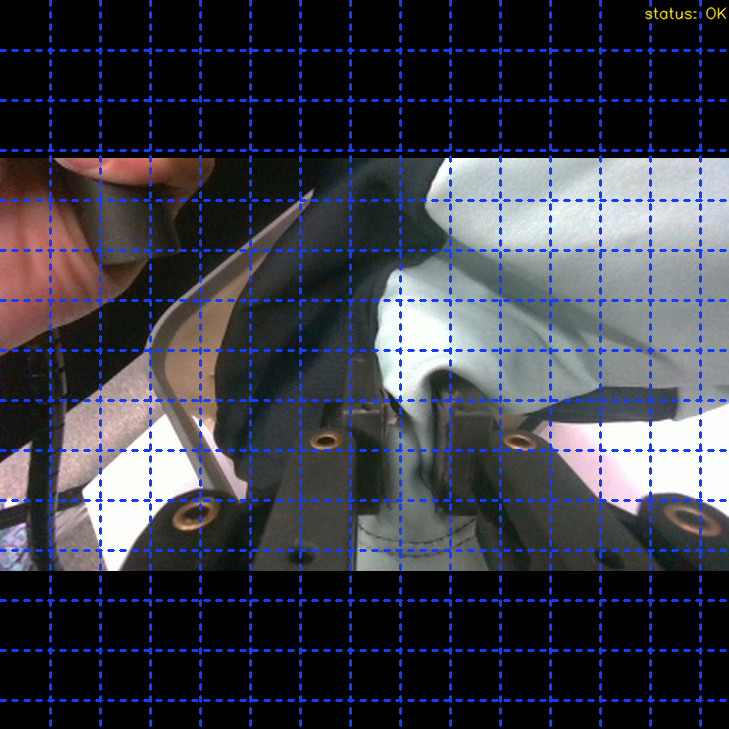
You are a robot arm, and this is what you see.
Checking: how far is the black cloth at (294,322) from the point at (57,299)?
Roughly 7.0 cm in a straight line.
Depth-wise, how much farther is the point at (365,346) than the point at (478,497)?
Just about 4.9 cm.
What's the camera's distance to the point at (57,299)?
Around 10.5 cm.
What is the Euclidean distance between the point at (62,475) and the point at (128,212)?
Straight line: 146.2 cm.
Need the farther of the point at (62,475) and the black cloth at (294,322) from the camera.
Probably the point at (62,475).
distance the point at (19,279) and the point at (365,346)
~9.7 cm
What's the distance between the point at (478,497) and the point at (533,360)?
I'd say 4.5 cm.
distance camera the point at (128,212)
About 10.0 cm.
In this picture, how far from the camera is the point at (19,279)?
9.7 cm or so.
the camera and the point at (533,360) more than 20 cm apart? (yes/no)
no
